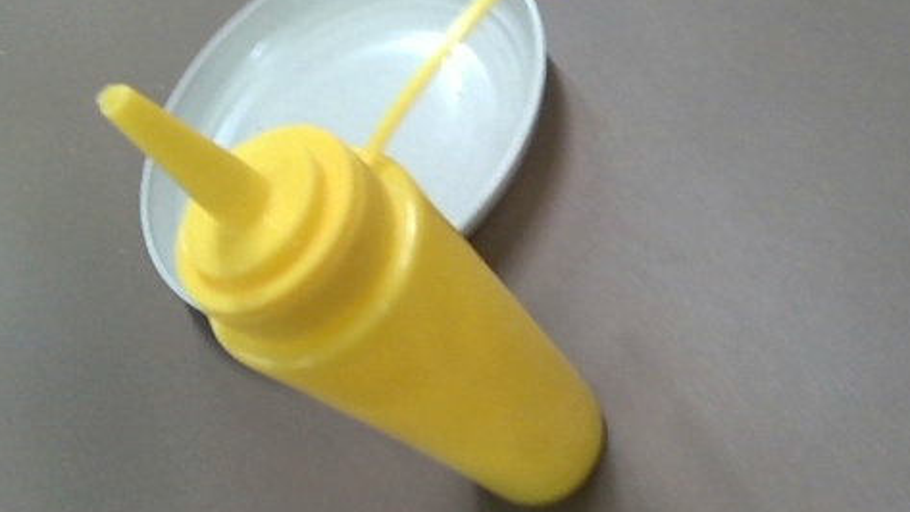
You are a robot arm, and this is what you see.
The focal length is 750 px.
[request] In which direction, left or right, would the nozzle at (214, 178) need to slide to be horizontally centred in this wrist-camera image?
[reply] Right.
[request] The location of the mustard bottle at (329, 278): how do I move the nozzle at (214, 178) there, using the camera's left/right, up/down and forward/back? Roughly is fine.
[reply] 2 cm right, then 2 cm down, then 0 cm forward.
